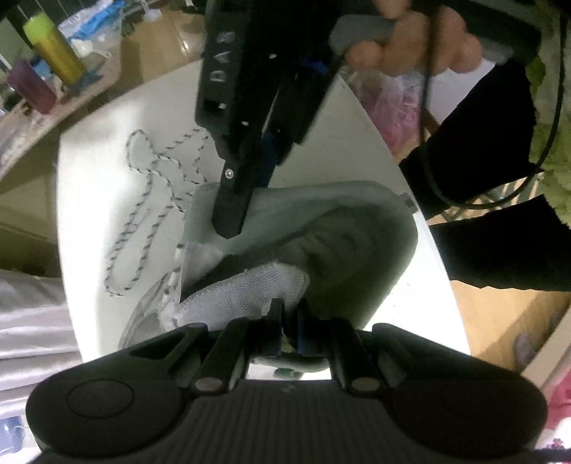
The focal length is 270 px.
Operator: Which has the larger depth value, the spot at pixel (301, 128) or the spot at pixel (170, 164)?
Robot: spot at pixel (170, 164)
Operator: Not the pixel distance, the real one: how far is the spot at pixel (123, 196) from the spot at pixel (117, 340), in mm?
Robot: 149
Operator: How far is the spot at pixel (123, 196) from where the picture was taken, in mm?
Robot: 246
